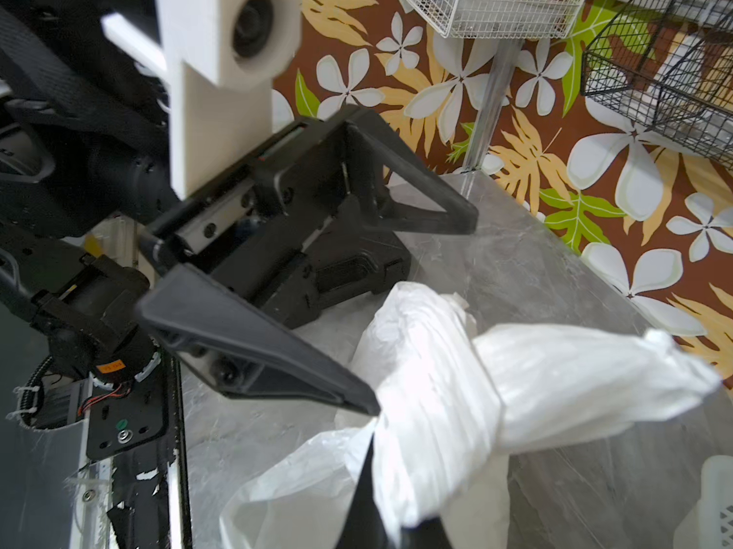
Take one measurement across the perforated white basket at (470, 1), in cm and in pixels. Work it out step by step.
True span ≈ 28.5 cm
Edges: (410, 3), (583, 3)
Apparent span = 583 − 410 = 173 px
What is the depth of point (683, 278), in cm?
54.4
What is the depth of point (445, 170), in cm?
89.8
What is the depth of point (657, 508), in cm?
37.9
